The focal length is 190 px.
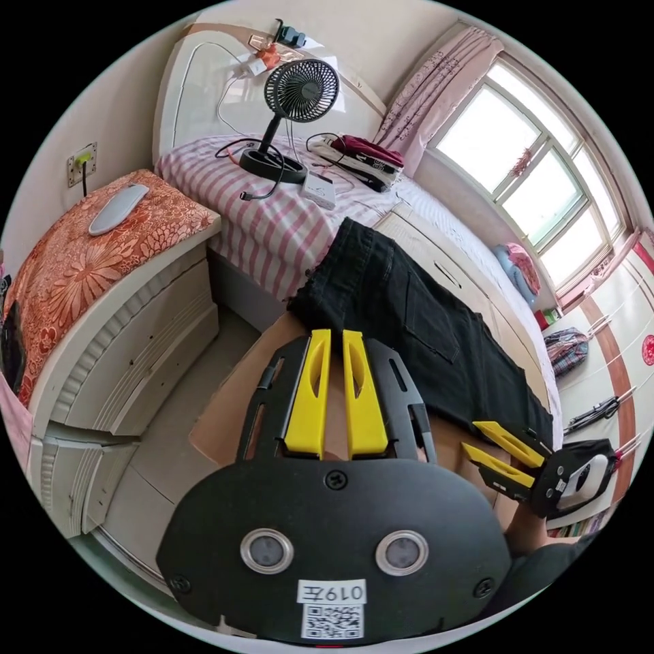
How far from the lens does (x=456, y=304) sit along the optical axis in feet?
1.81

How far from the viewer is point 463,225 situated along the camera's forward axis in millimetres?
2285

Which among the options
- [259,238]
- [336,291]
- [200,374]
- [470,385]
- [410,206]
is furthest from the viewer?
[410,206]

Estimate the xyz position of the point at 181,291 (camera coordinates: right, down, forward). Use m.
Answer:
(-0.541, -0.153, 0.570)

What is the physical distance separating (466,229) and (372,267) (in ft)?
9.77

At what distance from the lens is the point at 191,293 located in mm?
627

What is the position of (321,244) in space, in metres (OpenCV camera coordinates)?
(-0.023, -0.263, 0.529)

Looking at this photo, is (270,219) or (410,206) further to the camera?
(410,206)

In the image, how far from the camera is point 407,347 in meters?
0.36

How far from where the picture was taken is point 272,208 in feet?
1.66

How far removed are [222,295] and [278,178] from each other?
2.354 feet

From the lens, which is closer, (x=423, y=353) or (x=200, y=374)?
(x=423, y=353)

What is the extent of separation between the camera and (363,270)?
0.38 meters

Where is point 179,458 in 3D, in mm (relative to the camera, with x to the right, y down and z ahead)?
(-748, 622, 655)

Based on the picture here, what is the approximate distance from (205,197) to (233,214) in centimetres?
14.7

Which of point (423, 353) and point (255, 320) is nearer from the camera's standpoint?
point (423, 353)

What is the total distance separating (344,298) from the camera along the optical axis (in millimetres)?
344

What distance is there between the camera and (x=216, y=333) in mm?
1023

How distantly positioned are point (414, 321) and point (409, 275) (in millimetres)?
138

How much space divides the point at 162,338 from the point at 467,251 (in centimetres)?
230.5

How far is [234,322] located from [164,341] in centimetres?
54.7

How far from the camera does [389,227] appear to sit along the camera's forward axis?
739mm

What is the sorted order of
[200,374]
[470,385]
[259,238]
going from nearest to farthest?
[470,385], [259,238], [200,374]
